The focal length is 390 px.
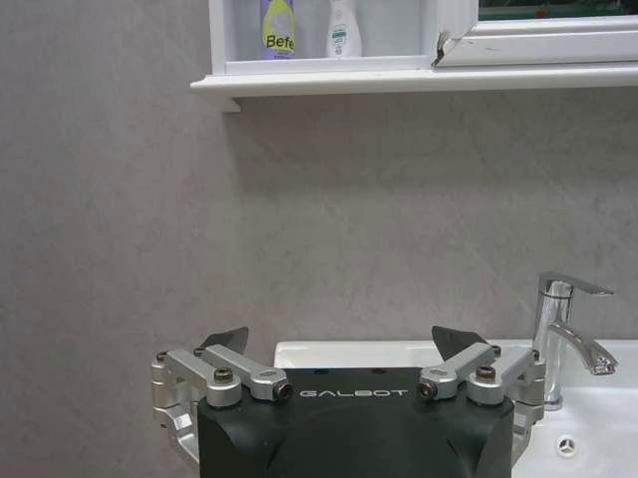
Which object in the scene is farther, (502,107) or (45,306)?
(45,306)

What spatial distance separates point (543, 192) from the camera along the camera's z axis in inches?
23.01

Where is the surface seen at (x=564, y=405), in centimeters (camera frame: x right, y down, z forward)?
(34.6, 23.0, 54.9)

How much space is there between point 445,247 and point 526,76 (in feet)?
0.836

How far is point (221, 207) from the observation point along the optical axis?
0.608m

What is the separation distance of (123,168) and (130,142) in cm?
4.2

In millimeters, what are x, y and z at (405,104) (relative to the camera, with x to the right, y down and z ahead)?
(125, -206, 574)

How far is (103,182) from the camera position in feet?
2.007

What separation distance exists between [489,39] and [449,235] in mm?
269

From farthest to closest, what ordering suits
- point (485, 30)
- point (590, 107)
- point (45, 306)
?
point (45, 306), point (590, 107), point (485, 30)

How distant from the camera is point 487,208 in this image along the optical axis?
591 millimetres

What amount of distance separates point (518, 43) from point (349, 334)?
0.456 metres

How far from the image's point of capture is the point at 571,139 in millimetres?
572

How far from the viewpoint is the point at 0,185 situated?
2.032 ft

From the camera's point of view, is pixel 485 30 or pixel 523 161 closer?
pixel 485 30

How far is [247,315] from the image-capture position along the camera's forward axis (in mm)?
632

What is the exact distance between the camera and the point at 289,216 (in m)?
0.605

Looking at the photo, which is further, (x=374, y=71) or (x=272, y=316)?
(x=272, y=316)

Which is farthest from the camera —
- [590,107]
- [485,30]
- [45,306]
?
[45,306]

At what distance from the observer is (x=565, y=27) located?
448mm

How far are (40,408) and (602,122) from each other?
101.4 cm

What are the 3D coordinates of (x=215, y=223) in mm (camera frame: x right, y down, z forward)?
(-163, -32, 612)

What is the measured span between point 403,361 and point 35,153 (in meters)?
0.656
